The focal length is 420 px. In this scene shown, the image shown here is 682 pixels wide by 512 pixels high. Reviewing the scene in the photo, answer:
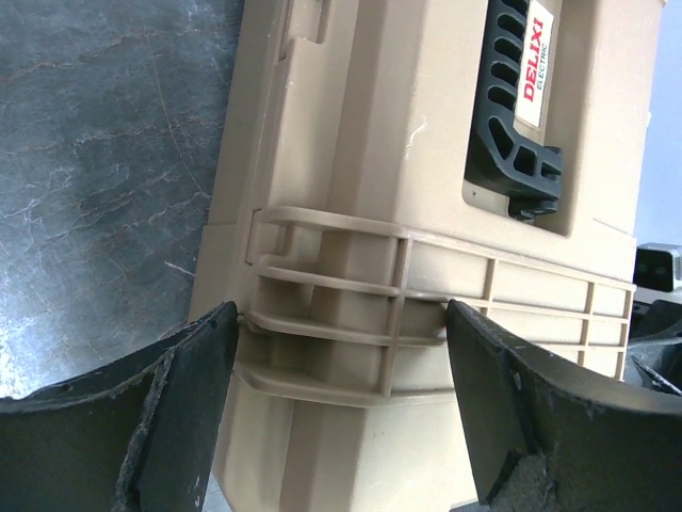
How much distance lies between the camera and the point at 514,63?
18.0 centimetres

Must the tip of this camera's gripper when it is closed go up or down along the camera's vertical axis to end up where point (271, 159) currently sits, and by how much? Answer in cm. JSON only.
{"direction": "up", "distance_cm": 5.2}

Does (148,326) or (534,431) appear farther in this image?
(148,326)

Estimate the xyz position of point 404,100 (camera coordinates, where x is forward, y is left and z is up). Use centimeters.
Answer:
(13.8, -1.9, 5.2)

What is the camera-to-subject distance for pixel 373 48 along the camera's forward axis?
0.470 feet

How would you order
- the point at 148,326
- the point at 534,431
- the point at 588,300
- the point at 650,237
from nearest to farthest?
the point at 534,431, the point at 588,300, the point at 148,326, the point at 650,237

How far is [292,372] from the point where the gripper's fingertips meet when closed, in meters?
0.027

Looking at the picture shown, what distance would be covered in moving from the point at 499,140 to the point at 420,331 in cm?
9.4

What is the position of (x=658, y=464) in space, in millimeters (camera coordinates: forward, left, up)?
(53, -40, -26)

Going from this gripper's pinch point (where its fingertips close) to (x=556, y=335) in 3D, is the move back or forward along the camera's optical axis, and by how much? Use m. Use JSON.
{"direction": "forward", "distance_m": 0.045}

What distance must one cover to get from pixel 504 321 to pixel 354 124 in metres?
0.099

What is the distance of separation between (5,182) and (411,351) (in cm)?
26.0

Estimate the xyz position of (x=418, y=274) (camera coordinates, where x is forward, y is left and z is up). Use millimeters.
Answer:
(140, -24, -6)

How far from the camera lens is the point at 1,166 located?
24.5 centimetres

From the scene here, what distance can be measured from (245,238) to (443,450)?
10.8 cm

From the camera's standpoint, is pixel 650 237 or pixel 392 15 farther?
pixel 650 237

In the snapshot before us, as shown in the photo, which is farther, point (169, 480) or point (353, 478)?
point (353, 478)

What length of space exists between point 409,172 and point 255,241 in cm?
5.6

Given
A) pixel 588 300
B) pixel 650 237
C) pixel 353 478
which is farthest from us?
pixel 650 237

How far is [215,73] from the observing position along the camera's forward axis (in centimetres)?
31.4

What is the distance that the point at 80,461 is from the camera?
2.39 inches

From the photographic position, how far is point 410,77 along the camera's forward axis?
0.138 metres

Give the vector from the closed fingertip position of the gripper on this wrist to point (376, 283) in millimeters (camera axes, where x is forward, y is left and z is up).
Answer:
(-15, -11, 11)

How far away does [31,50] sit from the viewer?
25.0cm

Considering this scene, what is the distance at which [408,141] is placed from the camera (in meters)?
0.137

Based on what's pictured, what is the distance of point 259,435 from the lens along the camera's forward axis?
0.475ft

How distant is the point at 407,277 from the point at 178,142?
236 millimetres
